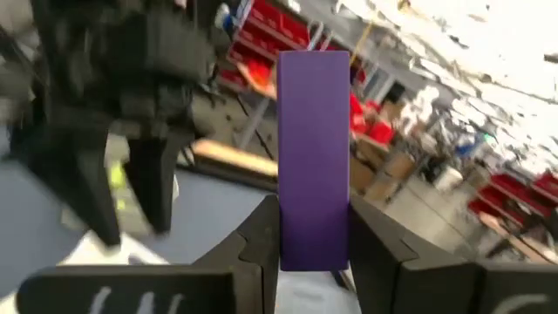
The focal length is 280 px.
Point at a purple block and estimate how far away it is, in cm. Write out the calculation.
Position in the image: (312, 71)
Edge pixels: (313, 51), (313, 270)
Size in the image = 270 − 51 = 219 px
True size ≈ 7.2 cm
Depth = focal length × true size ÷ size in the image = 280 × 7.2 ÷ 219 = 9.2 cm
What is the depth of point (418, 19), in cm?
451.4
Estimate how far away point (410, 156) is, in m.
3.554
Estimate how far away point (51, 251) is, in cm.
32.8
